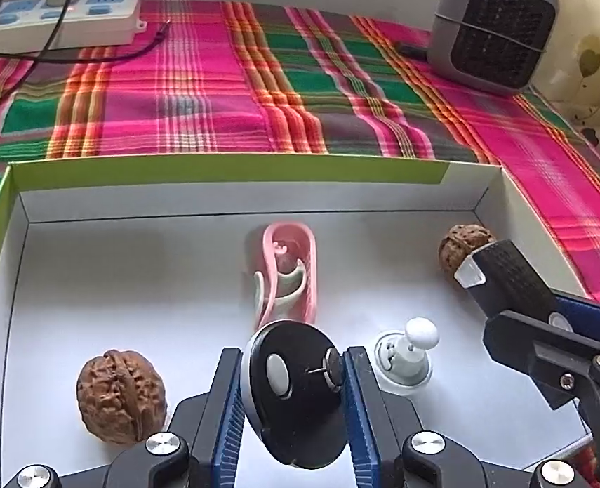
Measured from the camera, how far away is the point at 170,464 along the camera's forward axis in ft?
0.233

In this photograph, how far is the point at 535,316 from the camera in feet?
0.444

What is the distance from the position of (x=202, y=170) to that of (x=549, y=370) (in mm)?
148

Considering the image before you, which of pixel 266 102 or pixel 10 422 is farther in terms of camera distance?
pixel 266 102

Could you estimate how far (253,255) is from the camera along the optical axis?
0.603 feet

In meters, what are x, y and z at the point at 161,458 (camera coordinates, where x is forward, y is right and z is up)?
(0.072, -0.026, -0.041)

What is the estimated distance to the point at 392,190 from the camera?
20.9cm

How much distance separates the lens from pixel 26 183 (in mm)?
151

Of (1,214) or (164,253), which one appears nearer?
(1,214)

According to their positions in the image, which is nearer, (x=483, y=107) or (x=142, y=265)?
(x=142, y=265)

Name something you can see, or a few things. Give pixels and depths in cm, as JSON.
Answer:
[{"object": "plaid cloth", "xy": [223, 76], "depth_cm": 28.5}, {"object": "black disc", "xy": [293, 399], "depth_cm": 10.2}]

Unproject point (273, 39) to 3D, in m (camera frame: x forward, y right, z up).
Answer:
(0.350, -0.023, 0.179)

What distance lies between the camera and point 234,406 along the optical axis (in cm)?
9.4

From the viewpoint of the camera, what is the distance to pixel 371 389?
0.321 ft

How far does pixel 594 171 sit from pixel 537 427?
0.297 metres

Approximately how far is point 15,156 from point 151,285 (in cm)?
11.7

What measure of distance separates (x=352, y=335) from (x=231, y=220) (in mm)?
74

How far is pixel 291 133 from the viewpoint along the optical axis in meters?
0.248
